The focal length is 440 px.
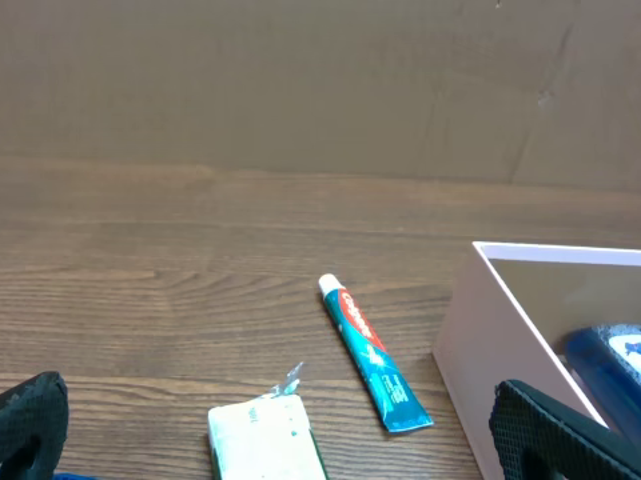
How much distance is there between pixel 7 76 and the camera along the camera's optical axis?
0.498 metres

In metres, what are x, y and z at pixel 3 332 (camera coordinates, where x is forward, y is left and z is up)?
(0.299, 0.235, -0.069)

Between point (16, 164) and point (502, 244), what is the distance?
575 mm

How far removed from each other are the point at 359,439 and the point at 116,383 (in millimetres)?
163

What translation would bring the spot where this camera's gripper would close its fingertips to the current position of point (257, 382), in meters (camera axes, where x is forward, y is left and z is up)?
(0.203, 0.035, -0.065)

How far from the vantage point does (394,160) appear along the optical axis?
2.037 feet

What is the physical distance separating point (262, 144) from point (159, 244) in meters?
0.228

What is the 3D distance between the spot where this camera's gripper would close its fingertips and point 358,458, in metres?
0.196

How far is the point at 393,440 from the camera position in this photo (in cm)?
27.5

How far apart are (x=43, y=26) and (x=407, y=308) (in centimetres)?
51.1

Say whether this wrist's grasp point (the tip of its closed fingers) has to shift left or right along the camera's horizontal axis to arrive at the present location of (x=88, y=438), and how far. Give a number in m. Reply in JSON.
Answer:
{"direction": "left", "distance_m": 0.128}

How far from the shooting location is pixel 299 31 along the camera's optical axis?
0.514m

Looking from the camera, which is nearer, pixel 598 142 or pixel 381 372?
pixel 381 372

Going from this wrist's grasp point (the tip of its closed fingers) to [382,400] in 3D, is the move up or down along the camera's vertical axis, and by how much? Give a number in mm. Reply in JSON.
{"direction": "down", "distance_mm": 71}

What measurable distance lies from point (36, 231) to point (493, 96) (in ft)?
1.867

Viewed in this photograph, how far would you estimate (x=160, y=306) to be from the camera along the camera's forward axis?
0.347m

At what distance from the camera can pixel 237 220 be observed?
479 mm

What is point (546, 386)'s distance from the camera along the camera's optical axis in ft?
0.692

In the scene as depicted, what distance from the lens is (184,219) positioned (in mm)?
467

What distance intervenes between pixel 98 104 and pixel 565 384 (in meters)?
0.564

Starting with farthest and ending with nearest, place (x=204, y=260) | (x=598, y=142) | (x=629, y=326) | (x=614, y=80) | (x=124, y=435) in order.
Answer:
(x=598, y=142) > (x=614, y=80) > (x=204, y=260) > (x=629, y=326) > (x=124, y=435)

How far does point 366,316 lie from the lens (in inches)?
14.62

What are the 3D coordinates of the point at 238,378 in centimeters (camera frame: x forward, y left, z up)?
(29.8, 5.8, -9.6)

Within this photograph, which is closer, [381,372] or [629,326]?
[381,372]

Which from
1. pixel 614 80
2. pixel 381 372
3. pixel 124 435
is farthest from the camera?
pixel 614 80

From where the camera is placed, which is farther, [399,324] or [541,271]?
[399,324]

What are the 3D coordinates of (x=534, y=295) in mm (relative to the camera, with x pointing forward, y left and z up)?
(323, -152, -40)
